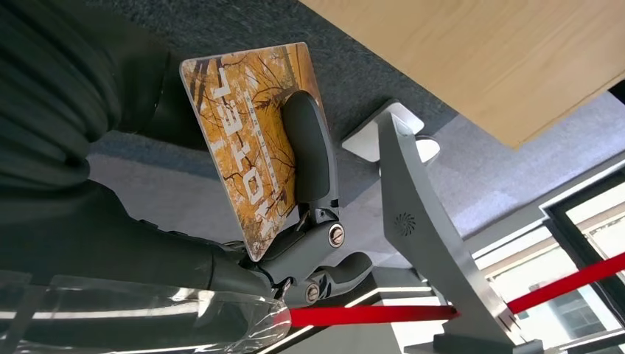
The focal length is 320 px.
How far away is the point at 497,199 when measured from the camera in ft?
9.261

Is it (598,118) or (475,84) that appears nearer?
(475,84)

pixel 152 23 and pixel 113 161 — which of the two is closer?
pixel 152 23

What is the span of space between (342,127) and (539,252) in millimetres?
3114

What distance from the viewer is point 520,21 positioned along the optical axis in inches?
11.36

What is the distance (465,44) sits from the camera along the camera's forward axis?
0.963 feet

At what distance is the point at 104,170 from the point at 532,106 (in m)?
1.482

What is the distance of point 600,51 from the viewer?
0.349 meters

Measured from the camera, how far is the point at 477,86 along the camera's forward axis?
13.54 inches

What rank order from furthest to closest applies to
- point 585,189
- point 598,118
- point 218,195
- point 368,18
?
point 585,189 > point 598,118 > point 218,195 > point 368,18

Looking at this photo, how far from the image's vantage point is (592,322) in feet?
9.442

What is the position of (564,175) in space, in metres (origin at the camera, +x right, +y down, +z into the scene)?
(2.230, -0.053, 2.764)

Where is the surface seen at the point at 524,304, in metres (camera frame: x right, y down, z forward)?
(0.839, 0.488, 1.238)

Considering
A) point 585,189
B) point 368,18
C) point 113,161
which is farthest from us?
point 585,189

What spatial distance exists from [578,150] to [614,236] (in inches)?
49.99

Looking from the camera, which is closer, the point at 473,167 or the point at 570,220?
the point at 473,167

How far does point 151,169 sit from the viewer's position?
55.00 inches

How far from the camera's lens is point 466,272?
1057mm

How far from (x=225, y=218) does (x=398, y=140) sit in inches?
43.03

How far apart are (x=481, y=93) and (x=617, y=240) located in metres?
3.814

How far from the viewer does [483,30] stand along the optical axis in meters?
0.287

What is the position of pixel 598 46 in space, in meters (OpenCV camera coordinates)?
(0.312, -0.146, 0.342)

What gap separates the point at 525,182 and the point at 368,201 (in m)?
1.515
